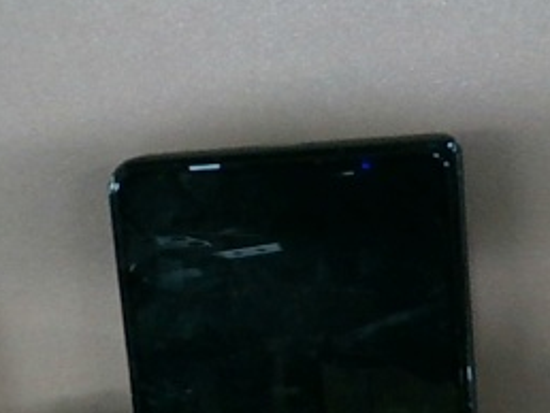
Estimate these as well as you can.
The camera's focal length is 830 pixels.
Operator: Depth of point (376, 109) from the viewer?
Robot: about 168 millimetres
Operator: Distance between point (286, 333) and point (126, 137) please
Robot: about 54 millimetres
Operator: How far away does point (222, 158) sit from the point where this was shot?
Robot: about 155 millimetres
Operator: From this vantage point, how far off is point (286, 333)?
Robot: about 158 millimetres
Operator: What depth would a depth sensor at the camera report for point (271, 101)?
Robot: about 170 millimetres
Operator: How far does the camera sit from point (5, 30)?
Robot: about 173 millimetres
